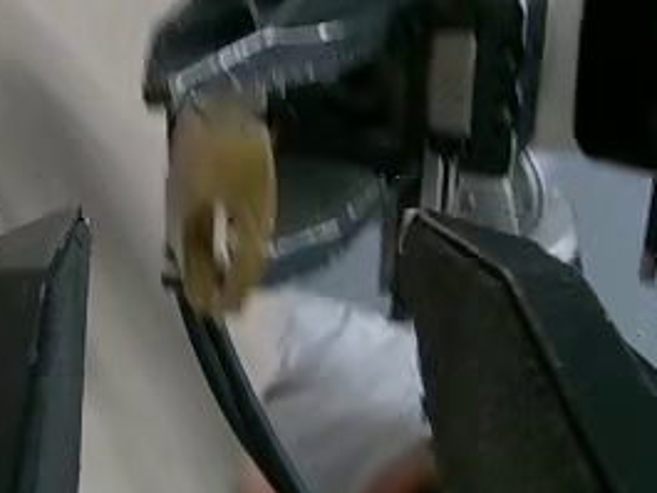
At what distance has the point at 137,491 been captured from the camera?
11.12 inches

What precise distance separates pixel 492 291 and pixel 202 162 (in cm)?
4.6

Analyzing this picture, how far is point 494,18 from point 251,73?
0.071m

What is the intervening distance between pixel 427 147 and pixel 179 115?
8.6 centimetres

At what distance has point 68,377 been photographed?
0.080 metres

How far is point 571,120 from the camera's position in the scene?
0.662 ft

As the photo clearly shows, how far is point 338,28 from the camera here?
5.97 inches

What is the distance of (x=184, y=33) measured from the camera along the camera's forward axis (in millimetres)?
131

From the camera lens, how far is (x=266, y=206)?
0.122m

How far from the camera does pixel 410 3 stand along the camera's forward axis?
0.183m

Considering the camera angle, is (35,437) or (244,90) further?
(244,90)

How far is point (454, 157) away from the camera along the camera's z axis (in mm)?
196

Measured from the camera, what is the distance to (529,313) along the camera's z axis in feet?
0.263

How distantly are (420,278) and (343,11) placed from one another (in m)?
0.063

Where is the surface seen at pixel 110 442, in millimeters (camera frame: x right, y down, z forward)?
(-62, 55, 274)

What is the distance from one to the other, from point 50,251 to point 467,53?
118mm

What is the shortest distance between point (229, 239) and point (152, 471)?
197mm

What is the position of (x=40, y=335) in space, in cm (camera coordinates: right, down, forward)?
(-2.2, 0.7, 7.3)

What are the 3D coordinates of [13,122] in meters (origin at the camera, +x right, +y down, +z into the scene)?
(-0.095, -0.038, 0.285)
